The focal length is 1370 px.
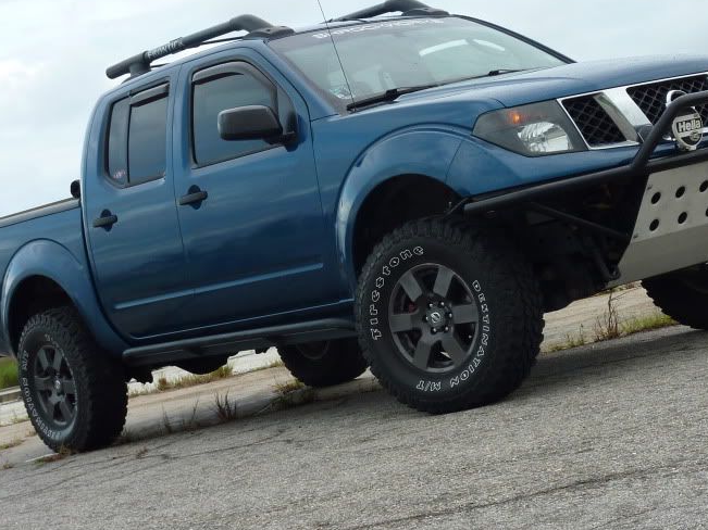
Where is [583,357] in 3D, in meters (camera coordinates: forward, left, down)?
(7.27, -1.22, 0.50)

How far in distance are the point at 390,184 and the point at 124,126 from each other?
2.31 meters

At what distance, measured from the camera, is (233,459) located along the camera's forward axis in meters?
6.33

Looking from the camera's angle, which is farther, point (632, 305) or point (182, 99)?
point (632, 305)

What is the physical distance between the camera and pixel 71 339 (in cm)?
792

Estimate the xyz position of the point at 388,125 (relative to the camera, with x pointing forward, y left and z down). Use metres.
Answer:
(6.01, -0.15, -0.61)

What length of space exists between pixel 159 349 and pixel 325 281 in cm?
145

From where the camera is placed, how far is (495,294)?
18.3 feet

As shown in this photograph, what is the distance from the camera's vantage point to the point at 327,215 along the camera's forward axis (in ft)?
21.0

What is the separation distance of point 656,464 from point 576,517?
0.49m

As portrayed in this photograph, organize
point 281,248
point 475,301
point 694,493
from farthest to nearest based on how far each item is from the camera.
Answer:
point 281,248 > point 475,301 > point 694,493

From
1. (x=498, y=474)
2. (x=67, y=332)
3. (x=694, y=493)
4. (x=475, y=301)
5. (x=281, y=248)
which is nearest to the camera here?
(x=694, y=493)

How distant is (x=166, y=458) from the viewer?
275 inches

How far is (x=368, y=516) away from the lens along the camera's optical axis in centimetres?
430

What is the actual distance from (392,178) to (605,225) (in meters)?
0.95

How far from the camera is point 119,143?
784cm

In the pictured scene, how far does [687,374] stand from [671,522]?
2298mm

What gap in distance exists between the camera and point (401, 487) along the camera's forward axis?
4.61 metres

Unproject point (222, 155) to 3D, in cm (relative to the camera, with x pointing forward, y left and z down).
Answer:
(702, 67, -56)

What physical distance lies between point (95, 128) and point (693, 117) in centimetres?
380

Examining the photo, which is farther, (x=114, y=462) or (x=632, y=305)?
(x=632, y=305)

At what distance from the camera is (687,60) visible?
6090 mm
